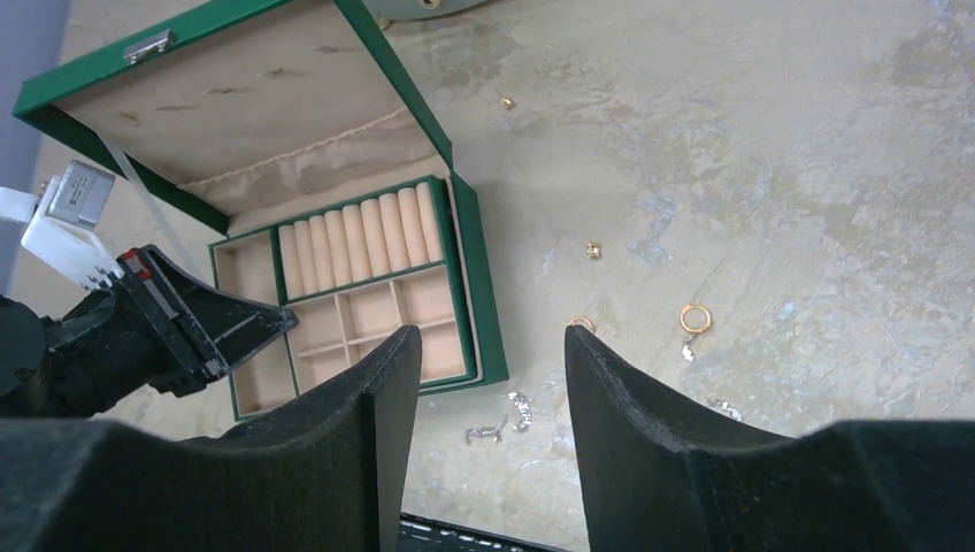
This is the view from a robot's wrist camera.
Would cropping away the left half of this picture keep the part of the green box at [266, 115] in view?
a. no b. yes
a

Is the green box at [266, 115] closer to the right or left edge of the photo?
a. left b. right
a

